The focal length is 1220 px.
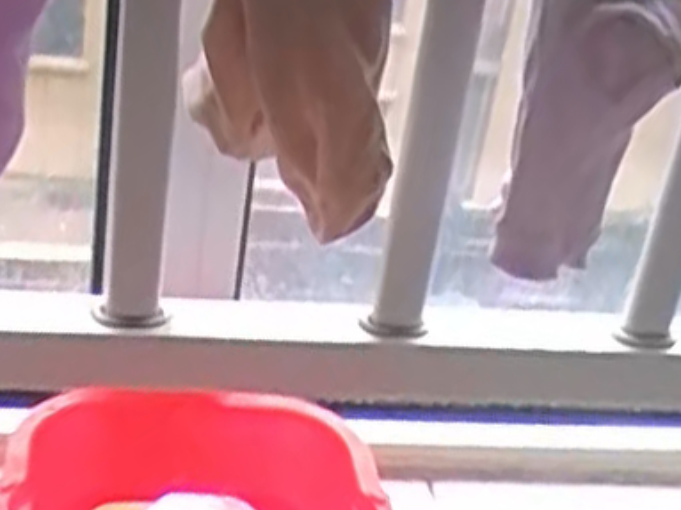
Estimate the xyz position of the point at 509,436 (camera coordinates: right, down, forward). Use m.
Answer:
(0.100, 0.107, 0.734)

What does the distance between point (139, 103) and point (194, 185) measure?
0.060 metres

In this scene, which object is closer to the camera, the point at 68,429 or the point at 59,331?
the point at 59,331

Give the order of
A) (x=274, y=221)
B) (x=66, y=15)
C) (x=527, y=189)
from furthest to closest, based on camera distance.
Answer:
(x=274, y=221) → (x=66, y=15) → (x=527, y=189)

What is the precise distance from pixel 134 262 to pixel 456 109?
0.505ft

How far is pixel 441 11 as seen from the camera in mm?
495

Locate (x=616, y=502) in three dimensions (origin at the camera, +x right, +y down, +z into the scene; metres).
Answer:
(0.165, 0.148, 0.749)

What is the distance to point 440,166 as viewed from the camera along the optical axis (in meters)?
0.531

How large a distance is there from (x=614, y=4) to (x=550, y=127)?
0.055 m

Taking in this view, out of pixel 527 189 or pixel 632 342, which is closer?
pixel 527 189

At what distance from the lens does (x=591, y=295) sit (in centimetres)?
71.0

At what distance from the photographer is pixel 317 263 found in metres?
0.679

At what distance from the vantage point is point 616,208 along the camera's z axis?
2.324 ft

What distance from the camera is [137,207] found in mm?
531

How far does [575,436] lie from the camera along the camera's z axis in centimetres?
74.7

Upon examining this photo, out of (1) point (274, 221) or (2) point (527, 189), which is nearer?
(2) point (527, 189)

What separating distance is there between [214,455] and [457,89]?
0.250 m

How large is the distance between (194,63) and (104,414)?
0.224 meters

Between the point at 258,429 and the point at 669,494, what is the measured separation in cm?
26.6

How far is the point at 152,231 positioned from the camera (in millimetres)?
532

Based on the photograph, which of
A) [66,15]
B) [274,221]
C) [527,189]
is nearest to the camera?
[527,189]

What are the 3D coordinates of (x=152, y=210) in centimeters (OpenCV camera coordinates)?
(-8.2, -1.9, 52.7)

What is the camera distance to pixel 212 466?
2.139 feet
